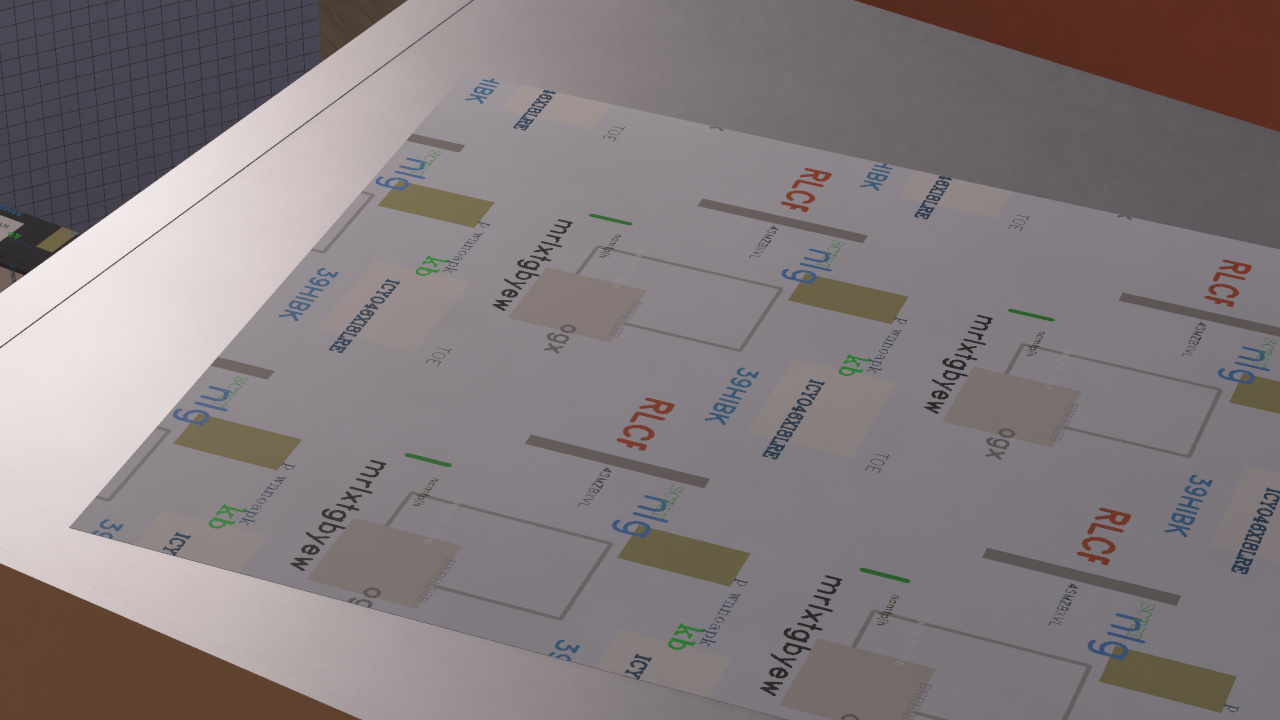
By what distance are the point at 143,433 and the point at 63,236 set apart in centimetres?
80.4

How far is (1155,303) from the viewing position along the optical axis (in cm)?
87.6

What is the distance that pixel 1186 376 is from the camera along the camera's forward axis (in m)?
0.852

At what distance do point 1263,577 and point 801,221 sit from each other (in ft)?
0.550

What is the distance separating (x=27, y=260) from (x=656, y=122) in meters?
0.714

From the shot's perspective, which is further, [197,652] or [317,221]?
[317,221]

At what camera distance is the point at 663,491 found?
32.02 inches

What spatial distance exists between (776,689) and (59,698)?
160 millimetres

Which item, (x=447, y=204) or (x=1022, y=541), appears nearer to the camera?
(x=1022, y=541)

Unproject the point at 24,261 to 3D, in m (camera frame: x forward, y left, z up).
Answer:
(1.601, 0.267, 0.043)

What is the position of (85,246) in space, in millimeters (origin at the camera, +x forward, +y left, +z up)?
(891, 134, 27)

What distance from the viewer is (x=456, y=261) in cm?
88.8

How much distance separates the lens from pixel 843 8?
991mm

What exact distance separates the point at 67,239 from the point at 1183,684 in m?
0.936

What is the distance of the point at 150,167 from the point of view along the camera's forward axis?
2.020m

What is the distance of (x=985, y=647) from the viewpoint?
0.770 metres

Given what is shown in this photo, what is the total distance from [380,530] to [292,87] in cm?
18.9

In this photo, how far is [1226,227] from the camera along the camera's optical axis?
0.904m

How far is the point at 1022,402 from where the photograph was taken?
2.764ft

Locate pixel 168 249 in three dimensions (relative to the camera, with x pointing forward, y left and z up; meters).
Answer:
(0.891, 0.114, 0.027)
